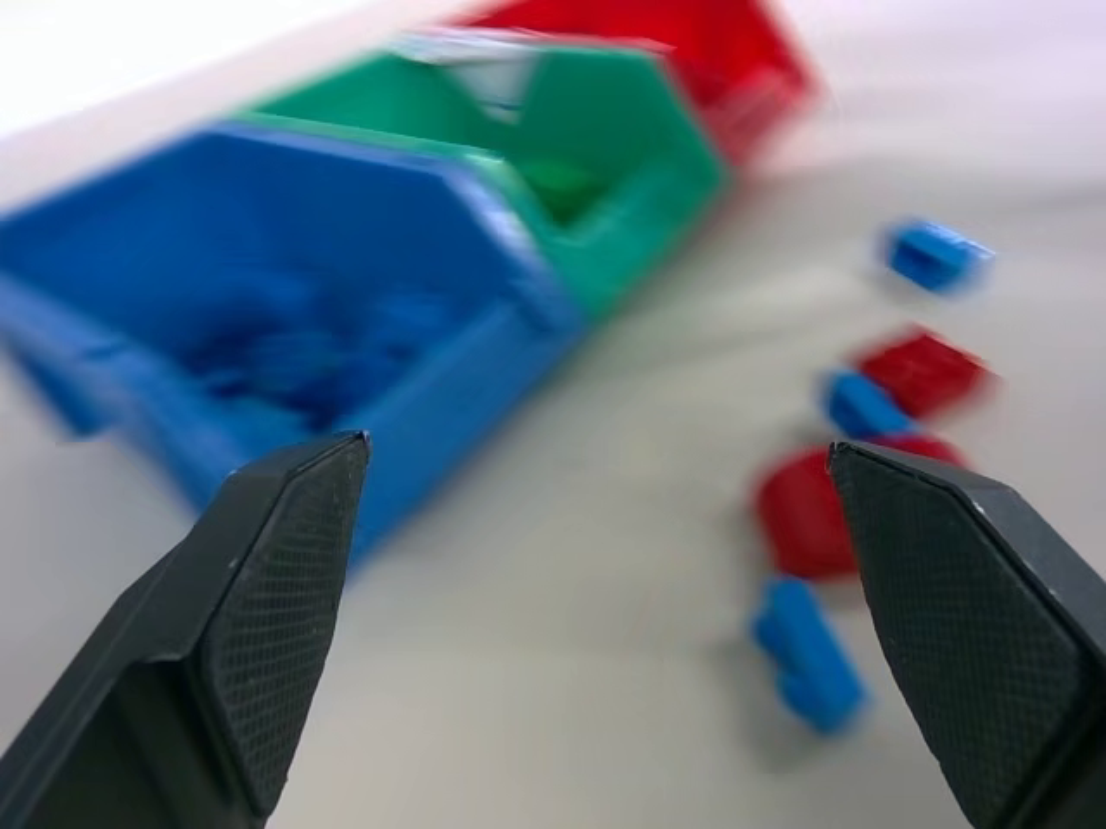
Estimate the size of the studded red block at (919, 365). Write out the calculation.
Real size ~ 2.9 cm
Opposite edges: (894, 342), (958, 401)
Apparent size = sqrt((958 - 894)**2 + (401 - 342)**2) = 87 px
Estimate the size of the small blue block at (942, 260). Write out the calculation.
Real size ~ 3.5 cm
Opposite edges: (891, 235), (971, 275)
Apparent size = sqrt((971 - 891)**2 + (275 - 235)**2) = 89 px
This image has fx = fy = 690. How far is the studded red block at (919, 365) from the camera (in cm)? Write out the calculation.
Distance = focal length * real size / apparent size = 690 * 2.9 / 87 = 23.0 cm
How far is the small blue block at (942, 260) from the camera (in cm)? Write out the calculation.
Distance = focal length * real size / apparent size = 690 * 3.5 / 89 = 27.1 cm
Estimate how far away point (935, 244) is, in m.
0.268
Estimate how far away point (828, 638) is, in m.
0.155
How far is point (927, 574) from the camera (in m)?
0.076
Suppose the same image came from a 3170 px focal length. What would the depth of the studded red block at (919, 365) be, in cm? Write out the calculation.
Distance = focal length * real size / apparent size = 3170 * 2.9 / 87 = 105.7 cm
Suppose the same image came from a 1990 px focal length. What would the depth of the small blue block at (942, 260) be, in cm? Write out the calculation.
Distance = focal length * real size / apparent size = 1990 * 3.5 / 89 = 78.3 cm
